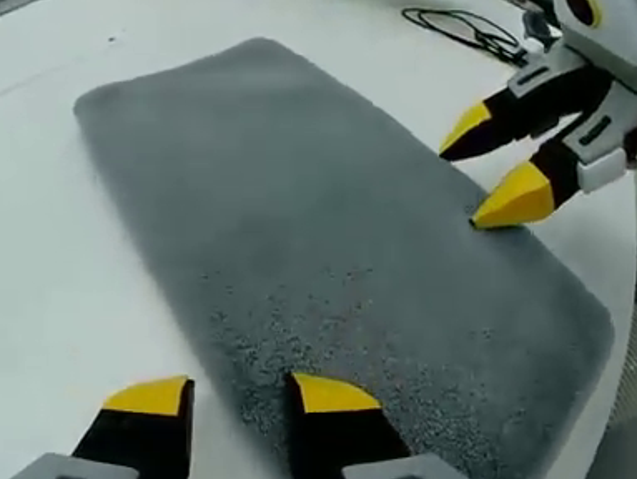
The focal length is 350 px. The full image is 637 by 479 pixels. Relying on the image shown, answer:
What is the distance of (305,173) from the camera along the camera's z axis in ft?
0.603

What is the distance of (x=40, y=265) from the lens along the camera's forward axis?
148mm

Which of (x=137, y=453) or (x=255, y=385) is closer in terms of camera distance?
(x=137, y=453)

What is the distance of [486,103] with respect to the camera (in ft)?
0.660

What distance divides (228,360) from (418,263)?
93mm

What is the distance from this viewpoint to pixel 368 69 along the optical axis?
1.116 feet

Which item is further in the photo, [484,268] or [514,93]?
[514,93]

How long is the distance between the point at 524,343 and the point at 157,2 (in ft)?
2.169

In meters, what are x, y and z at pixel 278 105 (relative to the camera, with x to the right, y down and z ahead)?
(-0.025, -0.091, 0.227)

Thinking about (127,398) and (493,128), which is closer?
(127,398)

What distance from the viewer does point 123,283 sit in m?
0.154

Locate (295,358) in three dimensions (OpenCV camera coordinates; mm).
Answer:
(-7, 44, 124)

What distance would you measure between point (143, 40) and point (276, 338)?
396 millimetres

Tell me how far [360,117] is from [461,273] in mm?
131

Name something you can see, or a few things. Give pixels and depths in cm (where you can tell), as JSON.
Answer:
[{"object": "black cable", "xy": [464, 32]}, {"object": "grey towel", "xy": [331, 230], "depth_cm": 16.2}]

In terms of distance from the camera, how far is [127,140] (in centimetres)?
20.3

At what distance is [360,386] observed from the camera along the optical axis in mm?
122

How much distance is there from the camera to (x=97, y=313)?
0.464 feet
